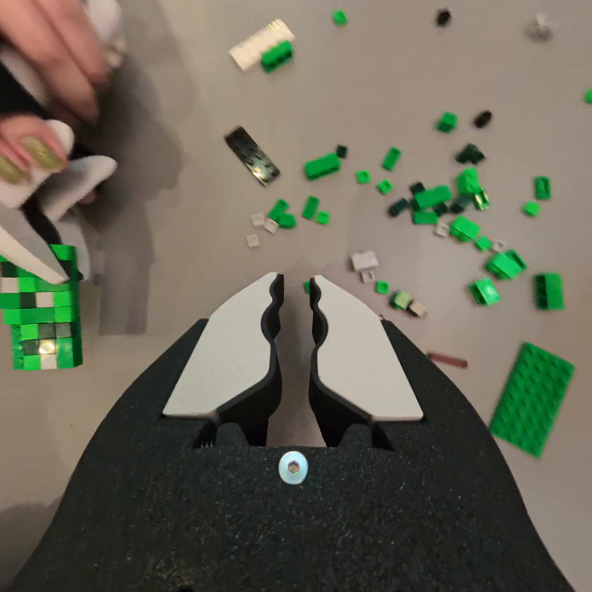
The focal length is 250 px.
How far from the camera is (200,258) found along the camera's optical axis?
0.179 meters

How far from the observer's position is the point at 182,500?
0.045 metres

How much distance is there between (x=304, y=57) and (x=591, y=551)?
38.8 cm

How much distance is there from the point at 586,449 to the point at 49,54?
36.4 cm

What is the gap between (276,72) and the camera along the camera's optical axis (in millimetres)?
193

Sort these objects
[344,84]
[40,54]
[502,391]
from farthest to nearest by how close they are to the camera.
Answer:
[344,84]
[502,391]
[40,54]

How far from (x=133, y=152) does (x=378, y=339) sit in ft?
0.726

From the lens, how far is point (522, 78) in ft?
0.619

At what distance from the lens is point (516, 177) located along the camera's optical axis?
181 mm

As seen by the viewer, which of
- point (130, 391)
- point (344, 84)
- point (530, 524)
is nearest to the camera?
point (530, 524)

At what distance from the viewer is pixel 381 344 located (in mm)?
84

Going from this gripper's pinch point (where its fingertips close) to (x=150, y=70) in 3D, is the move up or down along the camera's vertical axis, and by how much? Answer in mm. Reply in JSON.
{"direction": "up", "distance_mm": 168}

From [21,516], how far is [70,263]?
0.174m

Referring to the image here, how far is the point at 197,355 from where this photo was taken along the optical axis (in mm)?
79

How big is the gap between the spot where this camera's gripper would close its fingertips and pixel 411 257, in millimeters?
91

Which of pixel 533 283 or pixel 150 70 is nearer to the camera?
pixel 533 283

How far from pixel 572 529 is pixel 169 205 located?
342mm

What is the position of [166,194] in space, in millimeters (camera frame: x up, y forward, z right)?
(76, 185, -96)

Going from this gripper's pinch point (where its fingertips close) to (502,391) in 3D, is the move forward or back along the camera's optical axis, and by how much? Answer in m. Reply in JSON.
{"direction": "forward", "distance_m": 0.022}

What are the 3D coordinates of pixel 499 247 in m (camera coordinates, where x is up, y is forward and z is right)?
(0.034, 0.175, 0.143)

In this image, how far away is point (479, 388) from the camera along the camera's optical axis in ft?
0.544

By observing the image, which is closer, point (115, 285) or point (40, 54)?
point (40, 54)

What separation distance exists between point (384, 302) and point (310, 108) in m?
0.158

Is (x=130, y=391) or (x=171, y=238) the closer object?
(x=130, y=391)

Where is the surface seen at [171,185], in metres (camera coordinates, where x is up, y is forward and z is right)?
(0.082, 0.185, -0.093)

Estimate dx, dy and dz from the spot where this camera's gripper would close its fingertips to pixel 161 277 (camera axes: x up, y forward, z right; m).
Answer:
(0.004, 0.035, -0.097)

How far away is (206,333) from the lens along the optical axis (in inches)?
3.44
